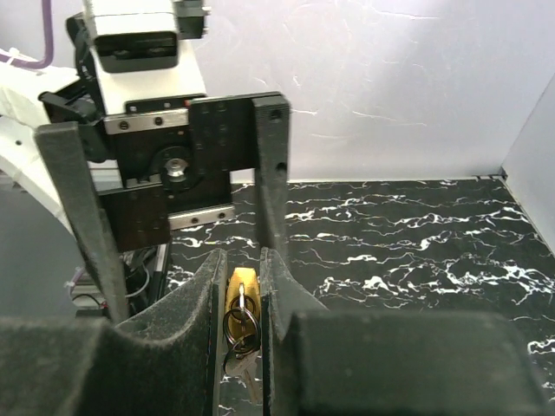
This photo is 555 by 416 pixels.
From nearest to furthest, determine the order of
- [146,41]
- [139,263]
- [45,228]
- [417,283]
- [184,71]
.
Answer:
[146,41]
[184,71]
[139,263]
[417,283]
[45,228]

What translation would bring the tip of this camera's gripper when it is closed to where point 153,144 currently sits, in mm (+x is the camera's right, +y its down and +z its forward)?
(-66, -59, 87)

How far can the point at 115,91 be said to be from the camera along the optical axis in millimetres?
214

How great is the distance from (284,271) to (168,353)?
0.069 meters

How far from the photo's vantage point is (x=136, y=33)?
0.178 m

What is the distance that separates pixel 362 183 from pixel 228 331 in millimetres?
736

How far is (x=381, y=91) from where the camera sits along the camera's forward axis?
729 mm

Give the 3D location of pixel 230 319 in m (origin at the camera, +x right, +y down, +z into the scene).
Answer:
(-0.015, 0.036, 0.120)

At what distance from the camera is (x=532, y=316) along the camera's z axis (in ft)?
2.014

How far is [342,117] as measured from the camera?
76.6 cm

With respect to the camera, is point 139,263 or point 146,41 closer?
point 146,41

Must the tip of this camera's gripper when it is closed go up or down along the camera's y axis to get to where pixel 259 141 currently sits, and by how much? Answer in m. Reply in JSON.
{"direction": "up", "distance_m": 0.059}

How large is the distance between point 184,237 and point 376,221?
0.373m

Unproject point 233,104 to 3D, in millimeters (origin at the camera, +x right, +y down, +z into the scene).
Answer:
(-27, -62, 226)

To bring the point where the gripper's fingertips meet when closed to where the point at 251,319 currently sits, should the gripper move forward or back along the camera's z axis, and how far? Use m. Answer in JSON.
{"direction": "back", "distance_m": 0.027}

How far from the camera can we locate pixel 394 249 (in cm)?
69.8

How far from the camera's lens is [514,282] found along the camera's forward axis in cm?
65.7

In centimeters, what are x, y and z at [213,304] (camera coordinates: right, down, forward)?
(-1.6, 2.4, 9.4)

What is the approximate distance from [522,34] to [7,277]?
0.988 metres

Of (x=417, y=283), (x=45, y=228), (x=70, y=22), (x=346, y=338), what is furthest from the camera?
(x=45, y=228)

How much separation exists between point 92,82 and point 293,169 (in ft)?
1.939

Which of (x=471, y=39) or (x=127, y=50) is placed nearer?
(x=127, y=50)

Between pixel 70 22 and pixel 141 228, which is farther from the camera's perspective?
pixel 70 22

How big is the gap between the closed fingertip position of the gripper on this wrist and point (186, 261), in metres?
0.540

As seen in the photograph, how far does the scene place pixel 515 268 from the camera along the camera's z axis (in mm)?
680

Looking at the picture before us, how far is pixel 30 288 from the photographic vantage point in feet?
2.012

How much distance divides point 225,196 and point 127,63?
0.111 metres
